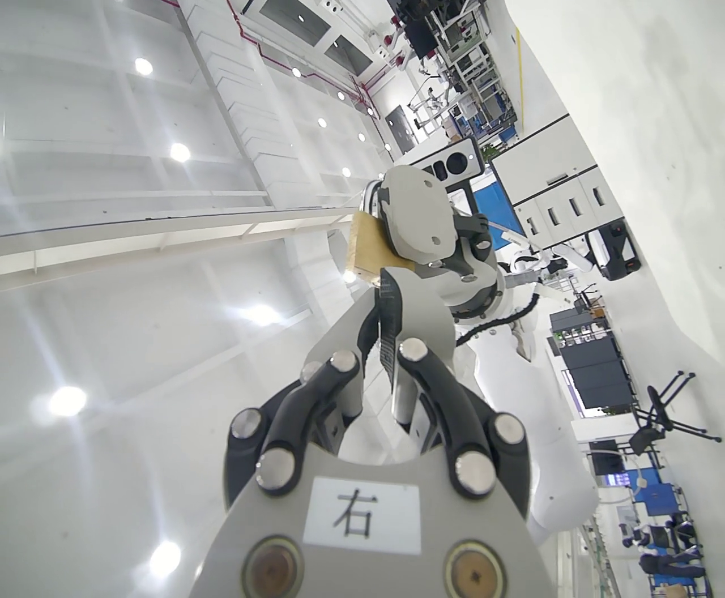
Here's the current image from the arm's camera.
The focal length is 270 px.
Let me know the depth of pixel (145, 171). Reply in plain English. Close to 2.83 m.
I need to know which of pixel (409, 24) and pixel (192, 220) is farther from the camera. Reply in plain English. The more distant is pixel (409, 24).
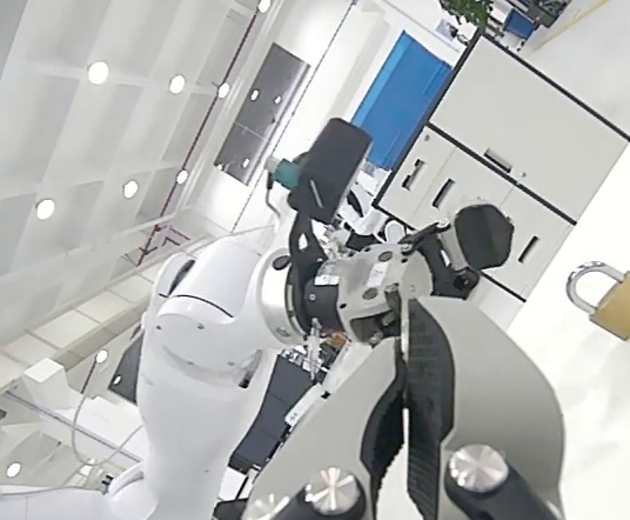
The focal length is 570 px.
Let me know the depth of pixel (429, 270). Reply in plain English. Close to 0.40 m.
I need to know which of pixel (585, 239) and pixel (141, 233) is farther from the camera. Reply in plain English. The more distant is pixel (141, 233).
